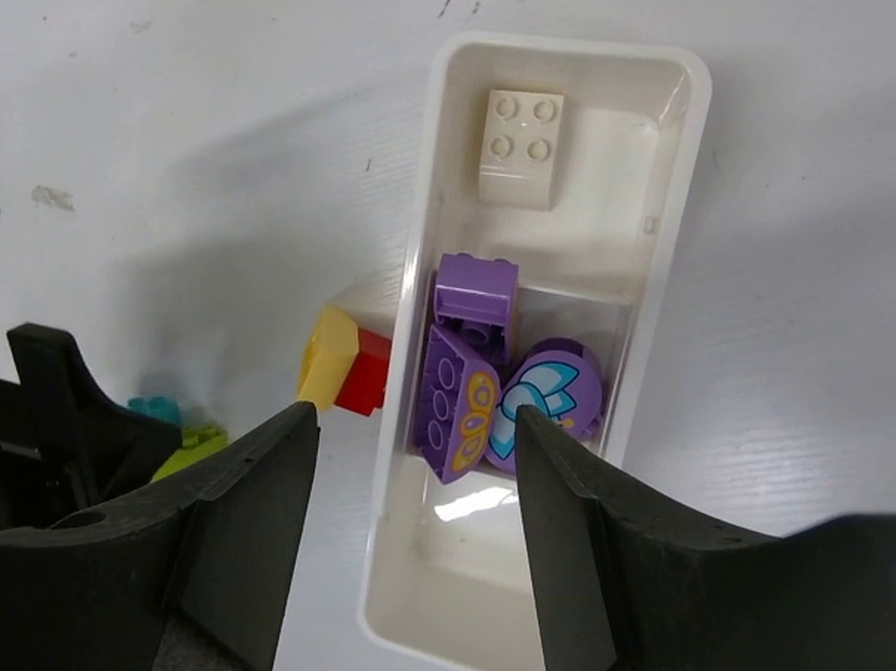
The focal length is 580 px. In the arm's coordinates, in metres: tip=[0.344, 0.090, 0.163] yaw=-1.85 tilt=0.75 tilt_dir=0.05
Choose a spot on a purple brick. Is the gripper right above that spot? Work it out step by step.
Purple brick: at (457, 398)
Spot straight below the gripper: (484, 357)
Offset right in the picture: about -0.011 m
Offset up in the picture: about -0.017 m
Picture right, in the arm's axes = (cos(yaw), sin(yaw)) = (cos(-1.85), sin(-1.85)) = (-0.276, -0.961)
Picture up, in the arm's axes = (-sin(yaw), cos(yaw)) = (0.961, -0.276)
Move = offset right * picture right + offset up * picture up = -0.011 * (-0.276, -0.961) + (-0.017) * (0.961, -0.276) = (-0.013, 0.015) m
New position = tip + move = (0.344, 0.090) + (-0.013, 0.015) = (0.331, 0.105) m
Length of the move = sqrt((-0.013)^2 + 0.015^2) = 0.01985 m
Lined up (within 0.02 m)? 0.01985 < 0.02, so yes
